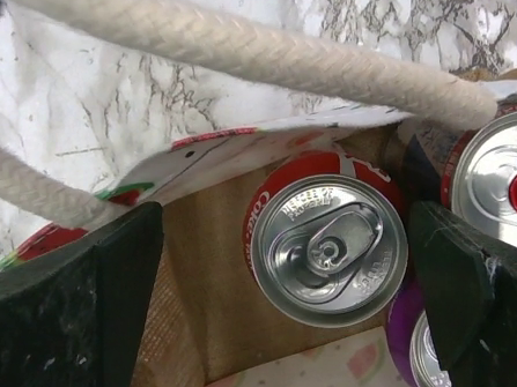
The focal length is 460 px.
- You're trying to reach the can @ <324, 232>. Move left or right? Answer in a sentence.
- For alignment with the can @ <324, 232>, the direction of travel is right.
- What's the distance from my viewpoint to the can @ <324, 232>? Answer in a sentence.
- From the viewpoint of this photo, the can @ <324, 232> is 155 millimetres away.
